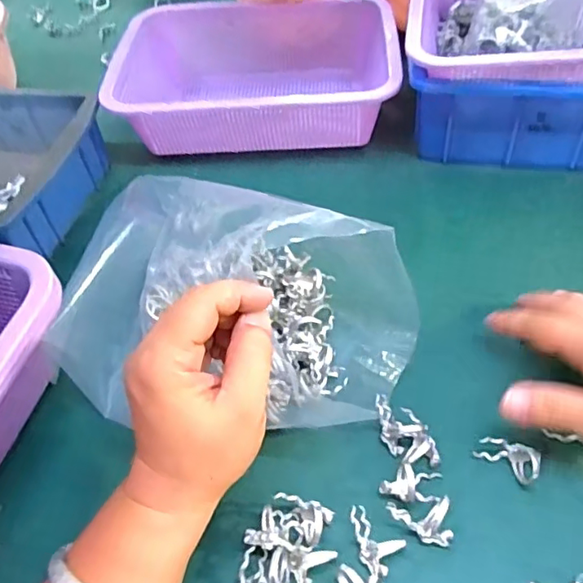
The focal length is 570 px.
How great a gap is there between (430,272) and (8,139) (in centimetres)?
42.8

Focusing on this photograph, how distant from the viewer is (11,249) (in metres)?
0.36

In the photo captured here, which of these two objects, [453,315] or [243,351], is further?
[453,315]

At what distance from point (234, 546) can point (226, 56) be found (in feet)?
1.65

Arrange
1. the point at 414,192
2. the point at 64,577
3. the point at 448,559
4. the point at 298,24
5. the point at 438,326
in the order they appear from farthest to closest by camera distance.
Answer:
1. the point at 298,24
2. the point at 414,192
3. the point at 438,326
4. the point at 448,559
5. the point at 64,577

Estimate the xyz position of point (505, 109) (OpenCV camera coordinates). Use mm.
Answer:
(178, -151, 468)

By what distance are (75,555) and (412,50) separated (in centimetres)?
42.6

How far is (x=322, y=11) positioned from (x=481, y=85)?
0.24m

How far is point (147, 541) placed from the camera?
0.26 m

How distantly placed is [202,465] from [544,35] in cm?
44.7

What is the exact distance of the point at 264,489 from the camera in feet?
1.11

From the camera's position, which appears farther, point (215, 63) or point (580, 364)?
point (215, 63)

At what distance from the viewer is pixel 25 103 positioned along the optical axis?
1.747ft

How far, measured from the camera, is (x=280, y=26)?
24.39 inches

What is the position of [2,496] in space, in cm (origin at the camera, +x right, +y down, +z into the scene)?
(-17.8, 12.6, 35.0)

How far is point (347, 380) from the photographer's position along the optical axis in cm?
37.2

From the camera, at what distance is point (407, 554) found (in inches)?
12.12

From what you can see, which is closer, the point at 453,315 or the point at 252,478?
the point at 252,478

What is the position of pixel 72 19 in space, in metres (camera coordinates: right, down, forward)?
(-0.287, -0.357, 0.757)

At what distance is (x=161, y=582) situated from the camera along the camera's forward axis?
0.26m

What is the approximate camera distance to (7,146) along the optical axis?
0.58 m

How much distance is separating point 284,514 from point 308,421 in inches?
2.32

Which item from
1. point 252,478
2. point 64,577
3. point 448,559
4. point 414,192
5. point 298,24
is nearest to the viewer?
point 64,577
